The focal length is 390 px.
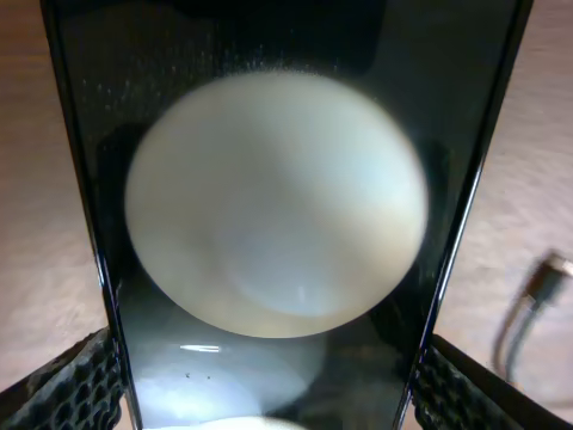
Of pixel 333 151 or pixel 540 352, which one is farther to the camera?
pixel 540 352

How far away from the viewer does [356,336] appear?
0.283ft

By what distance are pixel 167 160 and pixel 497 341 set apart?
225 mm

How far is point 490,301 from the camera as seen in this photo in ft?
0.683

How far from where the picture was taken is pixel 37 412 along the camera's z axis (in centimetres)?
6.0

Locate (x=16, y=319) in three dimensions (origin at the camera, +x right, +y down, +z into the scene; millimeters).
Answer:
(-141, 54, 196)

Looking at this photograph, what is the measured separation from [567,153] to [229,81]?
0.166 metres

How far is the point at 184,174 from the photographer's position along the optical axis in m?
0.070

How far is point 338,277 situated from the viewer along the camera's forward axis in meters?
0.078

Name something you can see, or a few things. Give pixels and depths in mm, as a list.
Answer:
- phone (276,215): 72 mm

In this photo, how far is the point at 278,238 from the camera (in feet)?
0.243

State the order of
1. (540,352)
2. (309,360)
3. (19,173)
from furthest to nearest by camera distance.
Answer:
(540,352), (19,173), (309,360)

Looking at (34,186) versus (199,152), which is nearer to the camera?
(199,152)

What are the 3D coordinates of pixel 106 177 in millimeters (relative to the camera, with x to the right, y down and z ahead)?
(-34, -7, 73)

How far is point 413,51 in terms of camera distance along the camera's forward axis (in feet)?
0.217

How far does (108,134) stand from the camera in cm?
6.9
